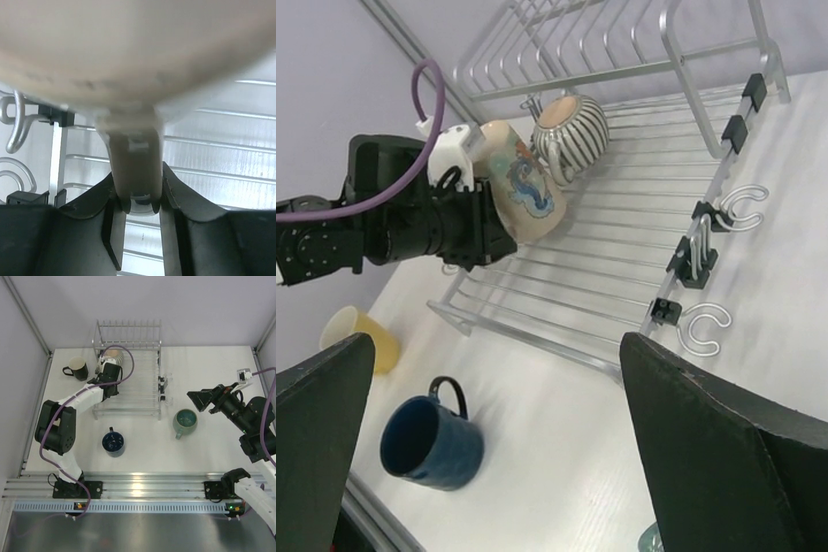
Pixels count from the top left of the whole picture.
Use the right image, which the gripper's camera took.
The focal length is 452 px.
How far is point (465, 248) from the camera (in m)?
0.508
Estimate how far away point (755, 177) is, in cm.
51.2
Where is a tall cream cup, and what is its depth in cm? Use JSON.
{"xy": [524, 184], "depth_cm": 54.7}
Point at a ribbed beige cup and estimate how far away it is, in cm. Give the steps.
Position in the image: (575, 129)
Endpoints: (547, 107), (594, 163)
Span in the image = √((594 − 547)² + (163 − 107)²) = 73 px
Actual span ≈ 9.9 cm
Distance = focal length × actual span ÷ span in the image = 452 × 9.9 ÷ 73 = 61.3 cm
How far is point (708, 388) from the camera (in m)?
0.096
